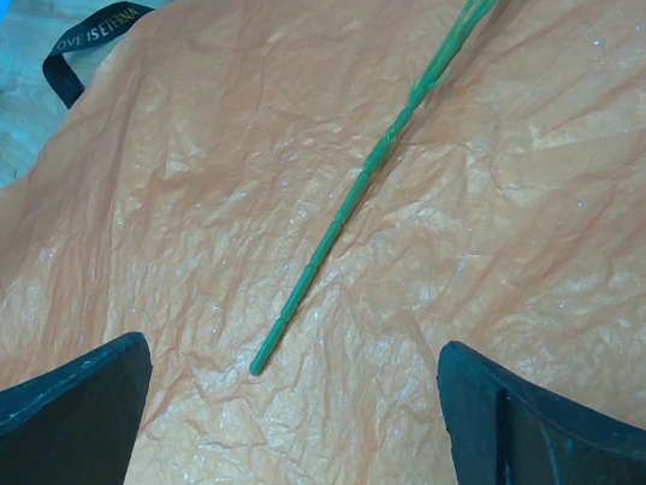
The black strap is at a depth of 44.7 cm.
The approach-axis offset between the TCP and the paper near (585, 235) is 6.3 cm.
Compared with the fingertips, the black strap sits off to the side by 17.5 cm to the left.
Aligning the TCP with the paper requires a shift to the right.
